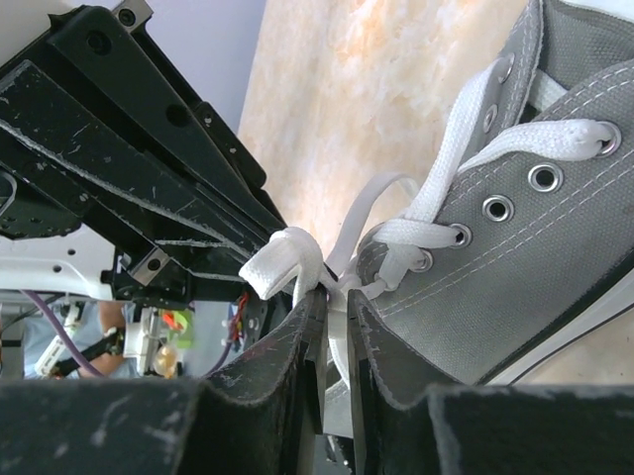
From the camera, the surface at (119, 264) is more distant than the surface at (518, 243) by 31.0 cm.
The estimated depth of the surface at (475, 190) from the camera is 12.9 cm.
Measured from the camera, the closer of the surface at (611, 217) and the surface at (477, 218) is the surface at (611, 217).
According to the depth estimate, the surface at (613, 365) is 13.5 cm from the camera.
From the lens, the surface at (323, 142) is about 37.4 cm away.
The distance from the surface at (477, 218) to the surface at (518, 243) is 1.5 cm.
